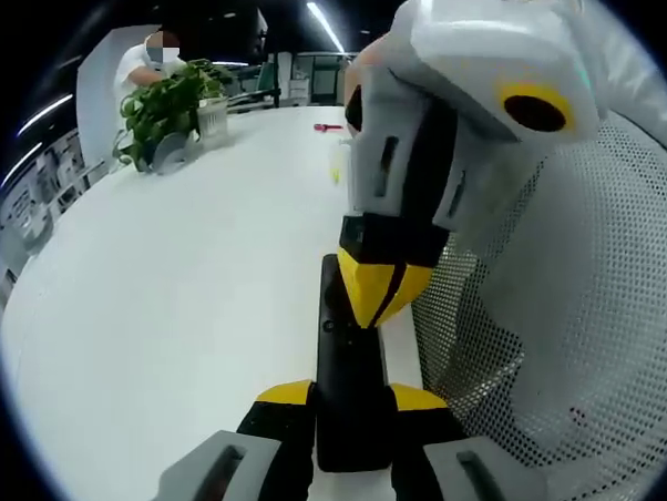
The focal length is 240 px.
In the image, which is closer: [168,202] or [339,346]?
[339,346]

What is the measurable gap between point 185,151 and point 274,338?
552mm

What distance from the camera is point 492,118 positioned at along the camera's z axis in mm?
69

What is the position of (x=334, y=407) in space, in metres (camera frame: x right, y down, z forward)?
(-0.001, 0.077, 0.097)

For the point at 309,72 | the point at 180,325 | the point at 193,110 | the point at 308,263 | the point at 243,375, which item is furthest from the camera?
the point at 309,72

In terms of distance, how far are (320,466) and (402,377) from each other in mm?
71

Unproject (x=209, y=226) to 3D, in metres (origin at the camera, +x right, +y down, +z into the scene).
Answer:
(-0.142, -0.029, 0.241)

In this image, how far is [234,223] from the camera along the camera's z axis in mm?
244

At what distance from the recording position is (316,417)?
0.092 metres

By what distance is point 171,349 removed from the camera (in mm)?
127

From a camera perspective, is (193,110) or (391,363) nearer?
(391,363)

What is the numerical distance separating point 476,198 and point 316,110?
123.4 cm

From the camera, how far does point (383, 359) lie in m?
0.125

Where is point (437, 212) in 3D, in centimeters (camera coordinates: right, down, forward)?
(5.0, -2.0, 10.6)

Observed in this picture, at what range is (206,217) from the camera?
25.6cm

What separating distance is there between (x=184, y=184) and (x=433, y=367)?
1.475ft

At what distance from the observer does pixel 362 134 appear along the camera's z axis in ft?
0.265

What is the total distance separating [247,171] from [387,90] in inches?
13.66

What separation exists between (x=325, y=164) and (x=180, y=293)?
30.3cm

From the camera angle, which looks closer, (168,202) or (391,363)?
(391,363)

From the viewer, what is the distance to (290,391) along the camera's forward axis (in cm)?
8.5

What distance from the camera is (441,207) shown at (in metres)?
0.106

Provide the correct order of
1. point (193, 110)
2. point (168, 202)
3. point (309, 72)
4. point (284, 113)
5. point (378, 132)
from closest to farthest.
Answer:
point (378, 132)
point (168, 202)
point (193, 110)
point (284, 113)
point (309, 72)
